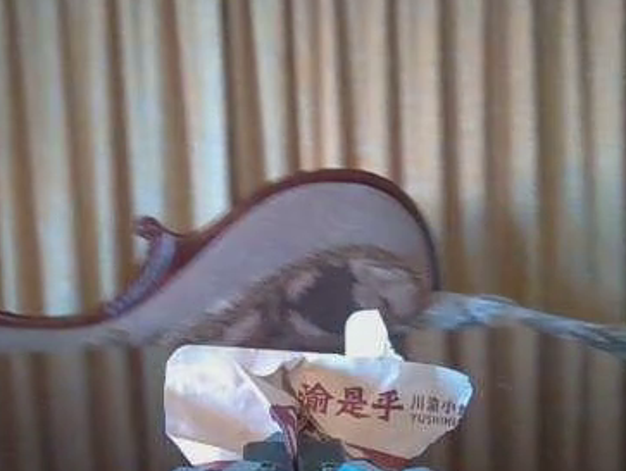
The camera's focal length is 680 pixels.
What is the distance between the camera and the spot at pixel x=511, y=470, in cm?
Its depth is about 33.9 cm.
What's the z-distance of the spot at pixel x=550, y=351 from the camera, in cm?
Roughly 61.1 cm.
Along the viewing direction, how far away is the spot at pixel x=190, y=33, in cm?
Its depth is about 237.9 cm.
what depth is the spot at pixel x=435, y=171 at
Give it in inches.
About 99.8 in from the camera.
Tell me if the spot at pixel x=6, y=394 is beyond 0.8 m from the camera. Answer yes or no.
No
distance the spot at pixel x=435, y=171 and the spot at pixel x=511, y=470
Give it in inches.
approx 88.6 in
